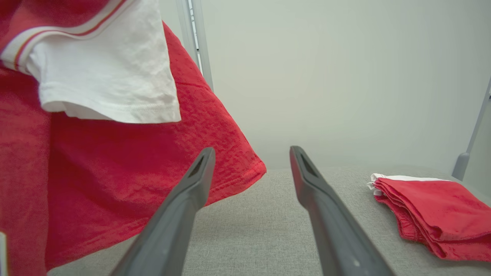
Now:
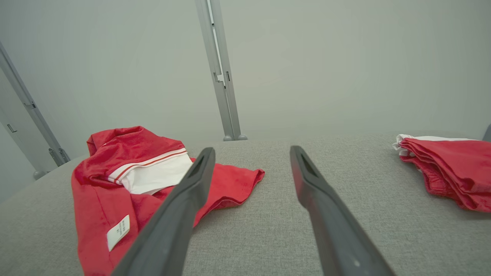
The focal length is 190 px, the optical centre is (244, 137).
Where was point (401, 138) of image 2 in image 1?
[375, 178]
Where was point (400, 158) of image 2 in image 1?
[375, 197]
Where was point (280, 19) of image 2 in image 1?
[263, 54]
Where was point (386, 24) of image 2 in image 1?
[360, 63]
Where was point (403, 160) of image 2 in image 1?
[377, 201]
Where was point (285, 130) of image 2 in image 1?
[268, 158]
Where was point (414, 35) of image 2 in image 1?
[386, 73]
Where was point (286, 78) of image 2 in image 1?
[269, 109]
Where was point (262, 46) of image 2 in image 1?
[246, 78]
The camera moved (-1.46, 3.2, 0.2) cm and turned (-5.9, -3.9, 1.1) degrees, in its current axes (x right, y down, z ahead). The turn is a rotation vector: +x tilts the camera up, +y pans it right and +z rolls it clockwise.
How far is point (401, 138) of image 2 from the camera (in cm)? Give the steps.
Same point in image 1: (375, 178)
Lens distortion: small
Without the rotation = (375, 178) rotated by (5.9, 3.9, -1.1) degrees = (393, 157)
Disparity in y = 157 - 138 = 19 px
Pixels from centre = 157 - 137 = 20 px
Depth = (focal length * move down - pixels from centre * move ahead) / disparity = (190 * 3.2 - 20 * 0.2) / 19 = (608 - 4) / 19 = 604 / 19 = 31.8 cm
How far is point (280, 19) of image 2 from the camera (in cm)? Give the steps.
Same point in image 1: (263, 54)
Lens distortion: small
Without the rotation = (263, 54) rotated by (5.9, 3.9, -1.1) degrees = (276, 28)
Disparity in y = 28 - 19 = 9 px, too small to triangulate
Depth ~ 59.4 cm
